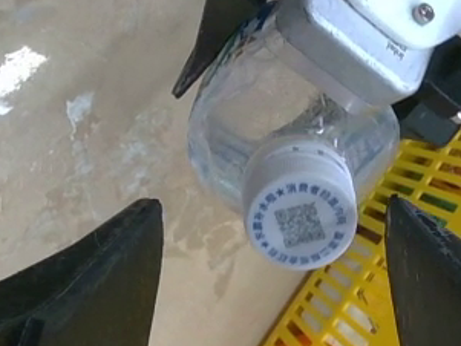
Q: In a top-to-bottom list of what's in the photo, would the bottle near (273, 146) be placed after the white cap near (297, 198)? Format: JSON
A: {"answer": "no"}
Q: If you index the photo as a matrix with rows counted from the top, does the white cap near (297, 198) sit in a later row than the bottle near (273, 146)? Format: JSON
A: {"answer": "yes"}
